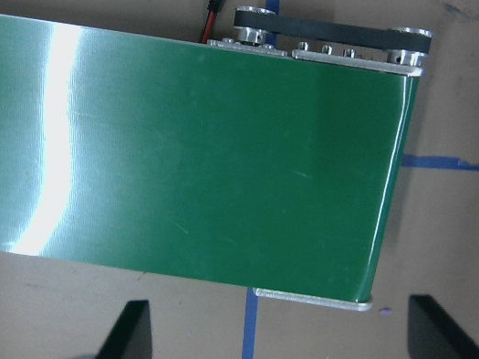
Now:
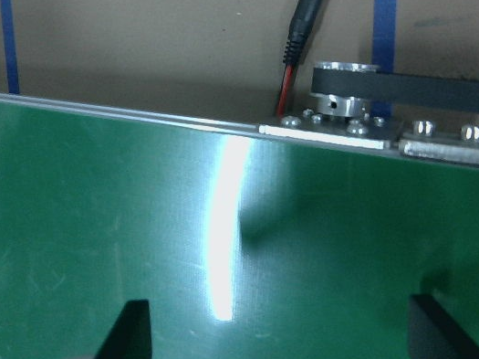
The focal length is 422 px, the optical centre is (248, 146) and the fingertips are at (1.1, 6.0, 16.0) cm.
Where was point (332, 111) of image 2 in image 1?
[247, 38]
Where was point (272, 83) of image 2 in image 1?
[197, 23]
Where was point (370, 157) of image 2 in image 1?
[277, 59]
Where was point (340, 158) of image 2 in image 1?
[260, 60]
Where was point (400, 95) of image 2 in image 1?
[289, 29]
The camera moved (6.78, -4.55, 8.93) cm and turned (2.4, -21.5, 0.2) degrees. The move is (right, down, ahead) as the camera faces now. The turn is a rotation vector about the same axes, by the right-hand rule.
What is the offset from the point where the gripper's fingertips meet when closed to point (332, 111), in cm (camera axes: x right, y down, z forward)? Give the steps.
Match in image 1: (247, 38)
Lens distortion: small
Without the rotation = (247, 38) rotated by (-2.4, 21.5, -0.2) degrees = (412, 49)
Parallax in x = 412 − 332 = 80 px
Pixels from centre = 412 − 248 = 164 px
Depth = (focal length × move right − pixels from centre × move ahead) / parallax = (422 × 6.78 − 164 × 8.93) / 80 = (2861.16 − 1464.52) / 80 = 1396.64 / 80 = 17.5 cm
Right of the camera = (x − centre x) × depth / focal length = (332 − 248) × 17.5 / 422 = 3.5 cm
Down from the camera = (y − centre y) × depth / focal length = (111 − 146) × 17.5 / 422 = -1.5 cm
From the fingertips = (right, down, depth) − fingertips = (3.5, -1.5, 17.5) − (1.1, 6.0, 16.0) = (2.4, -7.5, 1.5) cm
If I closed now, would that point be between the fingertips? no
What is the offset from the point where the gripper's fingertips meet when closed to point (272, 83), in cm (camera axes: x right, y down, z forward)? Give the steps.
Match in image 1: (197, 23)
Lens distortion: small
Without the rotation = (197, 23) rotated by (-2.4, 21.5, -0.2) degrees = (357, 39)
Parallax in x = 357 − 272 = 85 px
Pixels from centre = 357 − 248 = 109 px
Depth = (focal length × move right − pixels from centre × move ahead) / parallax = (422 × 6.78 − 109 × 8.93) / 85 = (2861.16 − 973.37) / 85 = 1887.79 / 85 = 22.2 cm
Right of the camera = (x − centre x) × depth / focal length = (272 − 248) × 22.2 / 422 = 1.3 cm
Down from the camera = (y − centre y) × depth / focal length = (83 − 146) × 22.2 / 422 = -3.3 cm
From the fingertips = (right, down, depth) − fingertips = (1.3, -3.3, 22.2) − (1.1, 6.0, 16.0) = (0.2, -9.3, 6.2) cm
If I closed now, would that point be between the fingertips? no
